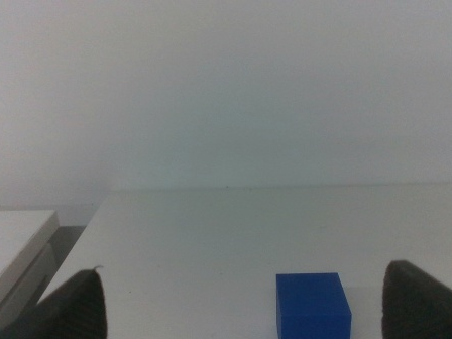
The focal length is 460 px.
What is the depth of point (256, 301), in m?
0.420
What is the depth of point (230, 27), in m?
0.560
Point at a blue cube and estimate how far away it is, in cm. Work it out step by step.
Position in the image: (312, 315)
Endpoints: (277, 318), (351, 318)
Span in pixels = 351 - 277 = 74 px
Actual span ~ 5.0 cm
Distance = focal length * actual span / span in pixels = 460 * 5.0 / 74 = 31.1 cm
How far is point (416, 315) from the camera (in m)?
0.099
